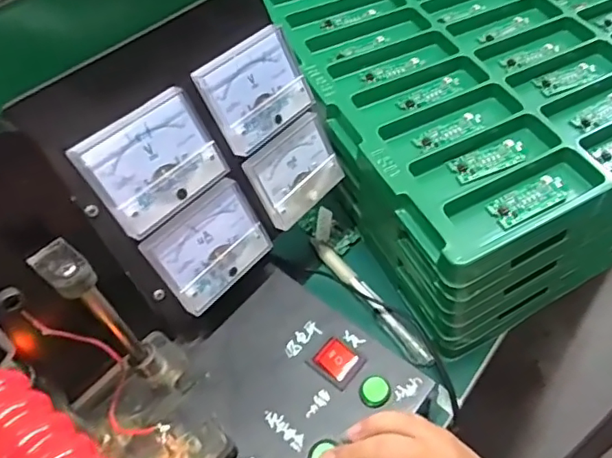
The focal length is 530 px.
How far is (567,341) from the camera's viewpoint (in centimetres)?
111.0

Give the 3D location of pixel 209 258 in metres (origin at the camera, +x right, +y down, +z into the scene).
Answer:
(-0.056, 0.017, 0.343)

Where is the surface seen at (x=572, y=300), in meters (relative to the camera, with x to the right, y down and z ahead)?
(0.590, 0.161, 1.109)

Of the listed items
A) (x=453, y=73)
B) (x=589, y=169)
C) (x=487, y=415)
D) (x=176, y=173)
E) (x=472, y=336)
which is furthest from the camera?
(x=487, y=415)

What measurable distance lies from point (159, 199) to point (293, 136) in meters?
0.10

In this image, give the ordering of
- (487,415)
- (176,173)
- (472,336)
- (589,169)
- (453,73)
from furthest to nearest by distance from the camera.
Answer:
(487,415), (453,73), (472,336), (589,169), (176,173)

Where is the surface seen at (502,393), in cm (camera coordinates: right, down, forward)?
(40.6, 33.9, 106.9)

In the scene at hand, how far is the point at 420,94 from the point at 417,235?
0.451ft

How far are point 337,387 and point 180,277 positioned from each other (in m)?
0.11

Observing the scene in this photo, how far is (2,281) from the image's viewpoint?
24.5 cm

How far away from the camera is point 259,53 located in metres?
0.33

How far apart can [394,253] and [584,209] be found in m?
0.14

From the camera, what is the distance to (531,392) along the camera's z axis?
106.5 centimetres

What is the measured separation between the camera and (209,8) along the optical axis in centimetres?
30.6

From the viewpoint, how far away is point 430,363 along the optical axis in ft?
1.24

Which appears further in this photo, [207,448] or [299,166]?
[299,166]

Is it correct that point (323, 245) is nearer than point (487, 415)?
Yes

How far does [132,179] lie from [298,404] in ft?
0.52

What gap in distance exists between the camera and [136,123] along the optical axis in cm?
29.2

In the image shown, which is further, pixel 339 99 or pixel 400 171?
pixel 339 99

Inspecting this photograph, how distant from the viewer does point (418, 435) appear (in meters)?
0.29

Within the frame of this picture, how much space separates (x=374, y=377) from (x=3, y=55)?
2.273 ft

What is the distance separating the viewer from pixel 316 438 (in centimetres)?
31.7
